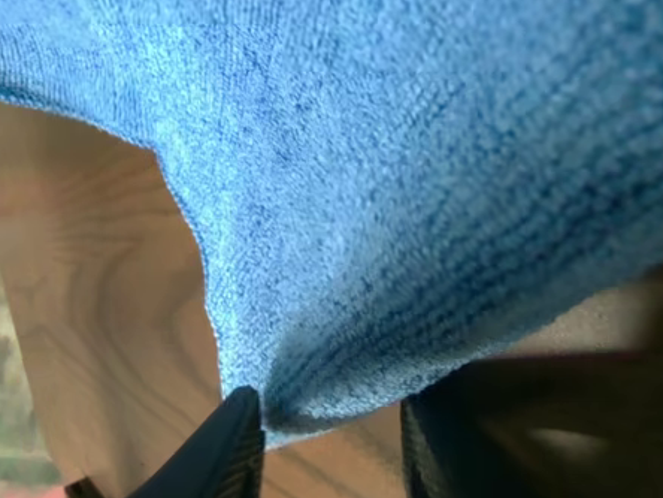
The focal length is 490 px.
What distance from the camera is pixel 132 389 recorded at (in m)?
0.266

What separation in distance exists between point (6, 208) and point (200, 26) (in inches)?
20.70

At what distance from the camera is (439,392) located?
0.282ft

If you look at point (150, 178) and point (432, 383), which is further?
point (150, 178)

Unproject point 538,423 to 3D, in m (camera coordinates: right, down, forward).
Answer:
(0.033, 0.027, 0.077)

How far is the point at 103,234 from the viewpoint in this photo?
247 mm

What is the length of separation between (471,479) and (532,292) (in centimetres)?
2.6

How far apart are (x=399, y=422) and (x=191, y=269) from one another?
0.097 m

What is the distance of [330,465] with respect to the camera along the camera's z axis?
0.414 feet

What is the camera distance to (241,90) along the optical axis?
0.104 meters

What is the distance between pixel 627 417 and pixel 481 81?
4.9 cm

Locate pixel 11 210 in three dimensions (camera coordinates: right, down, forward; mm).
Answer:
(-330, -40, 491)

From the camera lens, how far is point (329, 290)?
0.095 m

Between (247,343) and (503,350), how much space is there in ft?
0.215

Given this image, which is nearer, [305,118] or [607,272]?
[607,272]

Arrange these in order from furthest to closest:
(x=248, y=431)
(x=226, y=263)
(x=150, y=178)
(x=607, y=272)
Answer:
(x=150, y=178) > (x=226, y=263) > (x=248, y=431) > (x=607, y=272)

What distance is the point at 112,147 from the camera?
209mm

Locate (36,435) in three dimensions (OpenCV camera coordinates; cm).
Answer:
(-59.6, 37.7, 96.6)

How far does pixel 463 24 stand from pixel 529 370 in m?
0.052

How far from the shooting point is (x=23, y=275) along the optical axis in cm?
52.4

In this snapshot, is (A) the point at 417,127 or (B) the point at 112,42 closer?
(A) the point at 417,127

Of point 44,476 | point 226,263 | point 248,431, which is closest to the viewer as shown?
point 248,431

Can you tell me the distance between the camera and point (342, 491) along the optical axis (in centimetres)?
12.4
